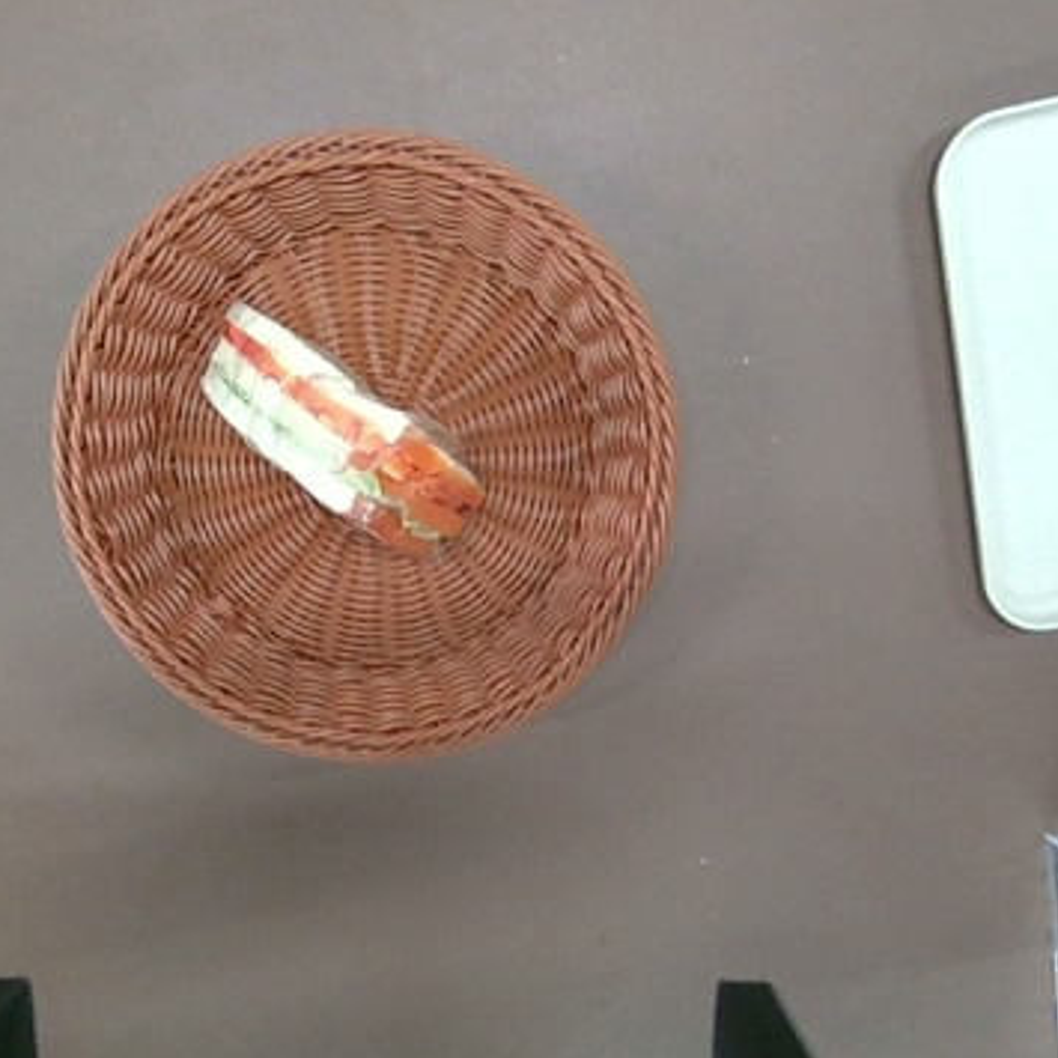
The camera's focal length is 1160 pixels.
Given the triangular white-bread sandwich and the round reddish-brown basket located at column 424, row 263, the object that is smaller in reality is the triangular white-bread sandwich.
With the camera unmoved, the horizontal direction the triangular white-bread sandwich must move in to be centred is right.
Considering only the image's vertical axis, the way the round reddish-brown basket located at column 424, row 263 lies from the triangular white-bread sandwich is up.
